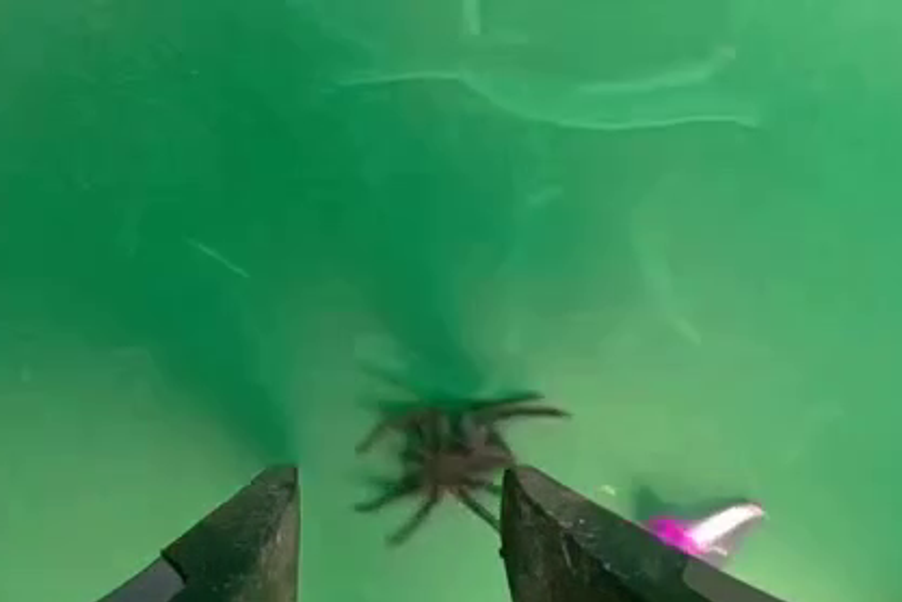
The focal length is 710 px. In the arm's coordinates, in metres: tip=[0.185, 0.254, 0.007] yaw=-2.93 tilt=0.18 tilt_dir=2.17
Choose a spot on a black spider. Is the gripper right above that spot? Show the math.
Black spider: at (444, 451)
Going straight down, the gripper lands at: (418, 486)
Offset right in the picture ≈ 0.004 m
Offset up in the picture ≈ 0.006 m
Picture right, in the arm's axes = (cos(yaw), sin(yaw)) = (cos(-2.93), sin(-2.93)) = (-0.978, -0.210)
Picture up, in the arm's axes = (-sin(yaw), cos(yaw)) = (0.210, -0.978)
Move = offset right × picture right + offset up × picture up = 0.004 × (-0.978, -0.210) + 0.006 × (0.210, -0.978) = (-0.003, -0.007) m
Target = tip + move = (0.185, 0.254) + (-0.003, -0.007) = (0.182, 0.247) m
Distance to move = √((-0.003)² + (-0.007)²) = 0.008 m
Lined up (within 0.02 m)? 0.008 < 0.02, so yes
